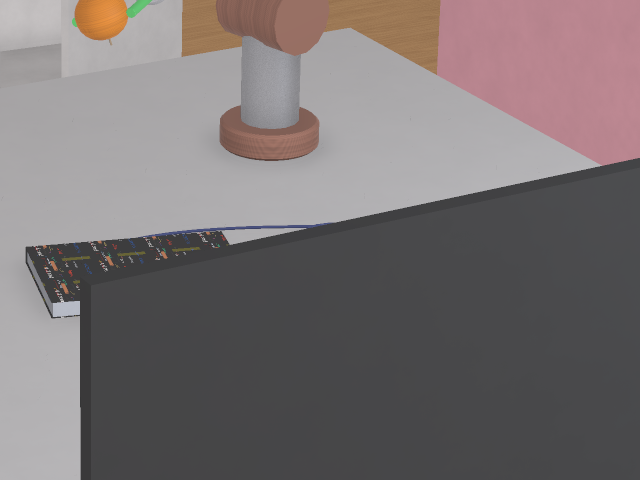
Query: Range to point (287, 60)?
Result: Somewhere near 367 cm.
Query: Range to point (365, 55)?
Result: Somewhere near 408 cm.
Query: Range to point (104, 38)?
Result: Somewhere near 345 cm.
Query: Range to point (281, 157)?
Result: Somewhere near 369 cm.
